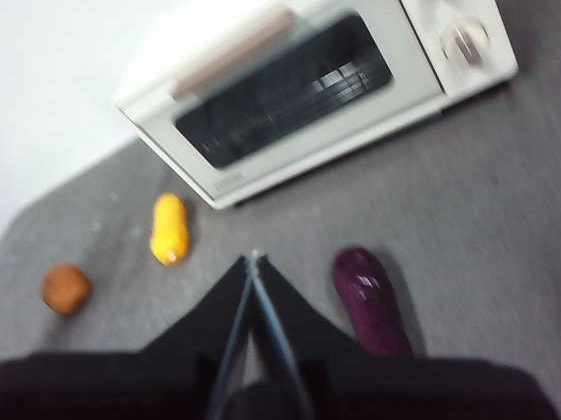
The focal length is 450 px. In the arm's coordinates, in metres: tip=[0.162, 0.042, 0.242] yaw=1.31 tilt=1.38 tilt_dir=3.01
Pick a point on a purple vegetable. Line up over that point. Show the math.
Purple vegetable: pixel (370, 301)
Where the gripper would land: below the image
Gap right in the image ≈ -0.019 m
Gap up in the image ≈ 0.138 m
Image right, in the arm's axes = (cos(yaw), sin(yaw)) = (cos(1.31), sin(1.31)) = (0.258, 0.966)
Image up, in the arm's axes = (-sin(yaw), cos(yaw)) = (-0.966, 0.258)
Move = gap right × image right + gap up × image up = -0.019 × (0.258, 0.966) + 0.138 × (-0.966, 0.258) = (-0.138, 0.017) m
Target = tip + move = (0.162, 0.042) + (-0.138, 0.017) = (0.024, 0.059) m
Length of the move = √((-0.138)² + 0.017²) = 0.139 m
Lined up to begin with (within 0.02 m)? 0.139 ≥ 0.02, so no
